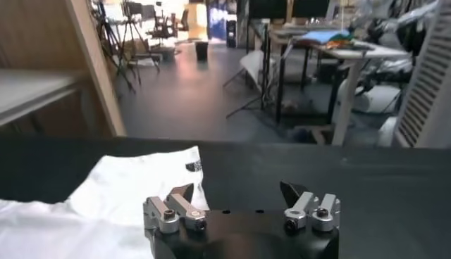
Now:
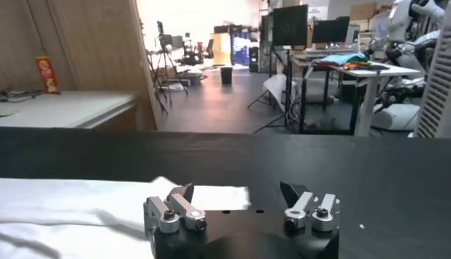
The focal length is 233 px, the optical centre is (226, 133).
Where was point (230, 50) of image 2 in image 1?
[207, 23]
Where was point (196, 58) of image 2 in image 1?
[169, 30]
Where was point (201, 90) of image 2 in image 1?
[174, 66]
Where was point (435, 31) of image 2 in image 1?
[419, 8]
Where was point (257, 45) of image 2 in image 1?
[235, 18]
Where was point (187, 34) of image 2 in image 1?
[159, 3]
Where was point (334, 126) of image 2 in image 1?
[312, 108]
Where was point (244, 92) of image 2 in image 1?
[219, 69]
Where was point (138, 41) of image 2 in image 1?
[70, 6]
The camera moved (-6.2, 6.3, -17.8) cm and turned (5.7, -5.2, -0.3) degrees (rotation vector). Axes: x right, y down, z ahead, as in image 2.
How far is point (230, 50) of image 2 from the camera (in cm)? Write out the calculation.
Match in image 1: (207, 23)
Lens distortion: small
With the camera's turn undone = (207, 23) rotated by (-5.7, 5.2, 0.3) degrees = (229, 50)
Parallax in x = 229 - 230 = -1 px, too small to triangulate
Estimated depth ≈ 632.7 cm
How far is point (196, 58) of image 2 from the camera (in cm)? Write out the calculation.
Match in image 1: (169, 30)
Lens distortion: small
With the camera's turn undone = (169, 30) rotated by (-5.7, 5.2, 0.3) degrees = (193, 58)
Parallax in x = 193 - 196 = -3 px, too small to triangulate
Estimated depth ≈ 610.5 cm
